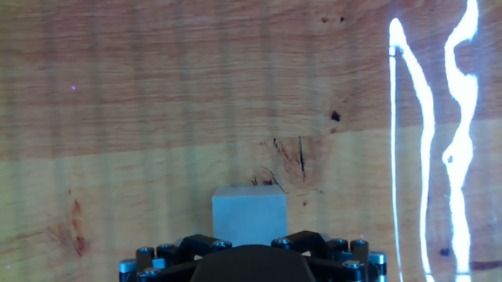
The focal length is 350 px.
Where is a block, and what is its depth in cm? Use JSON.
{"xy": [249, 216], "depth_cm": 27.5}
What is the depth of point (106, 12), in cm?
32.9
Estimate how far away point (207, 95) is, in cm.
33.3
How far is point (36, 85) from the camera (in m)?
0.327
